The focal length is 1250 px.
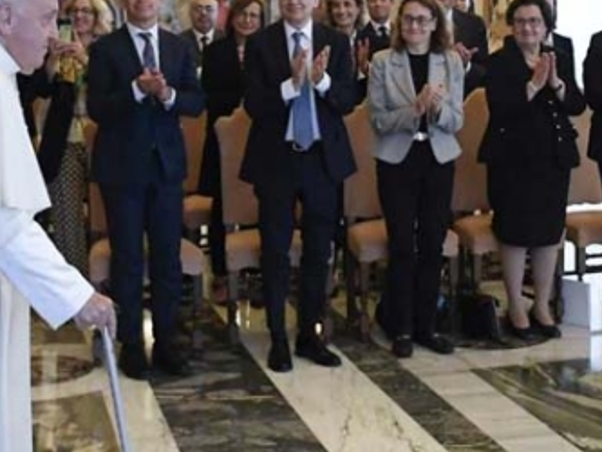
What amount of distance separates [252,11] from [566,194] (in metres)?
2.15

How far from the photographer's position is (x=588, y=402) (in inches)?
211

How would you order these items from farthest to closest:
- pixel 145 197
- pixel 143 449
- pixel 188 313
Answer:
1. pixel 188 313
2. pixel 145 197
3. pixel 143 449

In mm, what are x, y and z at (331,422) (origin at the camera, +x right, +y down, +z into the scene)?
(126, 806, 5116)

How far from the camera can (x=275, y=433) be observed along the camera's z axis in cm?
500

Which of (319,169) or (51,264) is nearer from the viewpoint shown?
(51,264)

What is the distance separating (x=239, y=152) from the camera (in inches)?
254

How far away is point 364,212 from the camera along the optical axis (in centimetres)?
667

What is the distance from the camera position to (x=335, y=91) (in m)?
5.79

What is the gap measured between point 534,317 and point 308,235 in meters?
1.45

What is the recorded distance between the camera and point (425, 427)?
5.05m

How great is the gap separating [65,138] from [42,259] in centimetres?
396

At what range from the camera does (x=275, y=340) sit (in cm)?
597

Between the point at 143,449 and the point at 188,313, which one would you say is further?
the point at 188,313

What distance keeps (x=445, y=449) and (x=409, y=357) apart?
54.1 inches

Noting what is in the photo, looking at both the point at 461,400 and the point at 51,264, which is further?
the point at 461,400

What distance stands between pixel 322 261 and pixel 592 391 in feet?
4.57

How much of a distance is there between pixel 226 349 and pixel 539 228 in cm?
170

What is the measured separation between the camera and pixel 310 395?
552cm

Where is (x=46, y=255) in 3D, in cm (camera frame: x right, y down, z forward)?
(-58, 7, 287)

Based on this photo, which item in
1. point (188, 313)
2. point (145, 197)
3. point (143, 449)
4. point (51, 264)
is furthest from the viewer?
point (188, 313)

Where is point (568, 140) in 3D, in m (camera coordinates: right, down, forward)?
(1.34, -0.43, 6.22)

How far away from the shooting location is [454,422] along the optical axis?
5.11 meters
